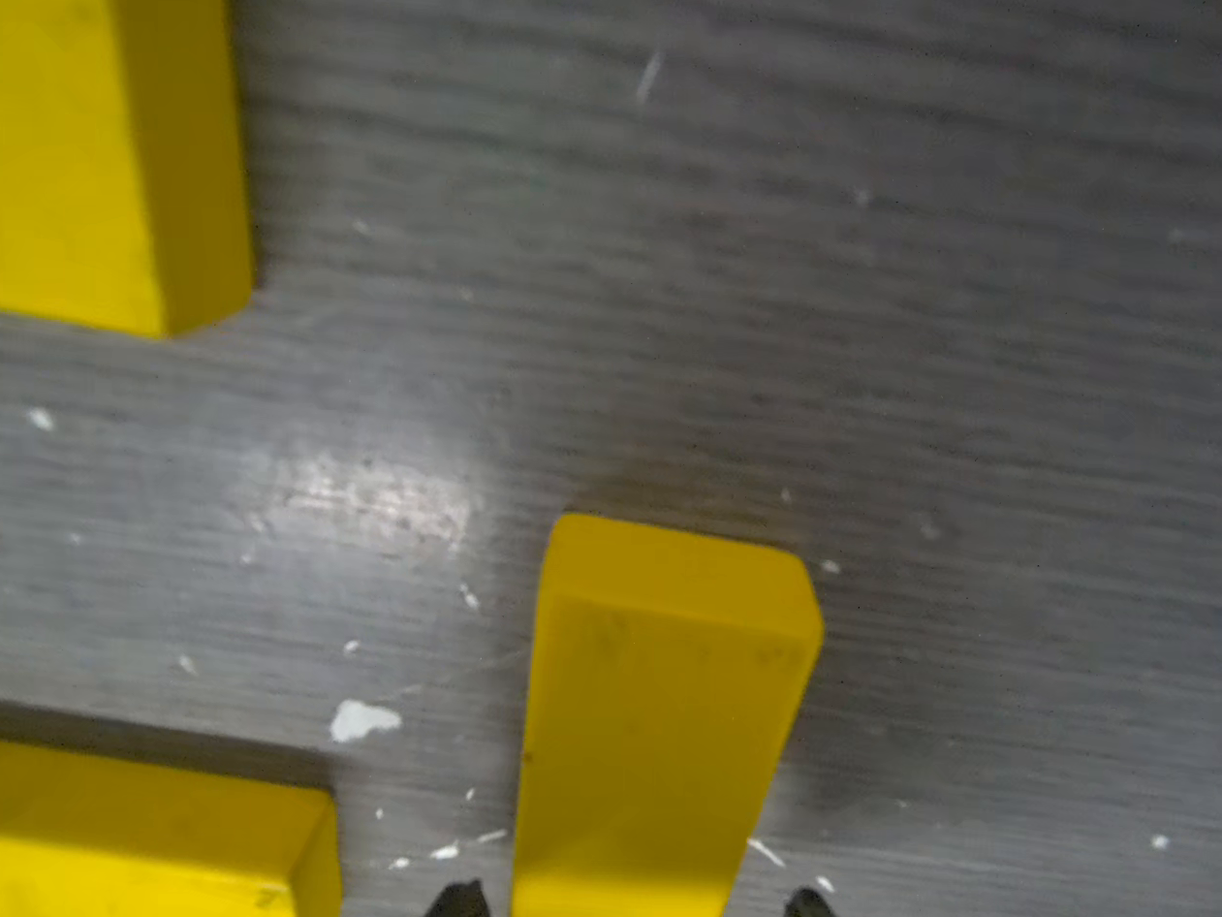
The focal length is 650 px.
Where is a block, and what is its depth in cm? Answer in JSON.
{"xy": [675, 651], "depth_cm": 6.6}
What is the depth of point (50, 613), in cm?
8.6
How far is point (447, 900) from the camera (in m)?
0.087
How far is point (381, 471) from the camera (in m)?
0.074
